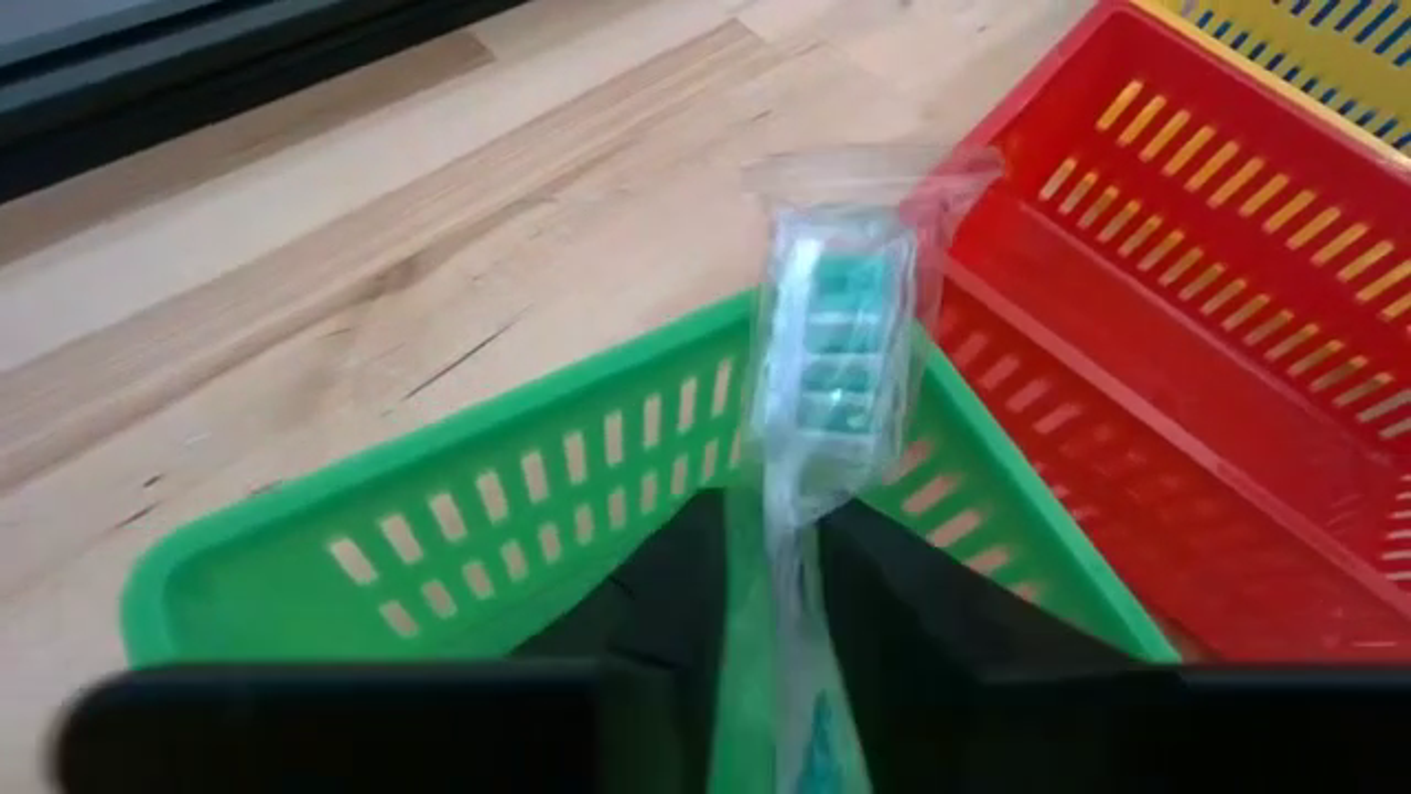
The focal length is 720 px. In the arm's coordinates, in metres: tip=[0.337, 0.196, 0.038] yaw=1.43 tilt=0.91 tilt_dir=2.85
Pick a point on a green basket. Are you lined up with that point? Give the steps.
Green basket: pixel (552, 530)
Where the gripper would land if it went straight down: (777, 527)
Offset right in the image ≈ -0.034 m
Offset up in the image ≈ 0.006 m
Image right, in the arm's axes = (cos(yaw), sin(yaw)) = (cos(1.43), sin(1.43)) = (0.140, 0.990)
Image up, in the arm's axes = (-sin(yaw), cos(yaw)) = (-0.990, 0.140)
Move = offset right * image right + offset up * image up = -0.034 * (0.140, 0.990) + 0.006 * (-0.990, 0.140) = (-0.011, -0.033) m
Target = tip + move = (0.337, 0.196) + (-0.011, -0.033) = (0.326, 0.163) m
Distance to move = sqrt((-0.011)^2 + (-0.033)^2) = 0.035 m
Lined up (within 0.02 m)? 0.035 >= 0.02, so no
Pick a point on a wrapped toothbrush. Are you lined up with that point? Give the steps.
Wrapped toothbrush: pixel (827, 351)
Where the gripper would land if it went straight down: (777, 527)
Offset right in the image ≈ 0.002 m
Offset up in the image ≈ 0.019 m
Image right, in the arm's axes = (cos(yaw), sin(yaw)) = (cos(1.43), sin(1.43)) = (0.140, 0.990)
Image up, in the arm's axes = (-sin(yaw), cos(yaw)) = (-0.990, 0.140)
Move = offset right * image right + offset up * image up = 0.002 * (0.140, 0.990) + 0.019 * (-0.990, 0.140) = (-0.019, 0.005) m
Target = tip + move = (0.337, 0.196) + (-0.019, 0.005) = (0.318, 0.201) m
Distance to move = sqrt((-0.019)^2 + 0.005^2) = 0.01965 m
Lined up (within 0.02 m)? 0.01965 < 0.02, so yes
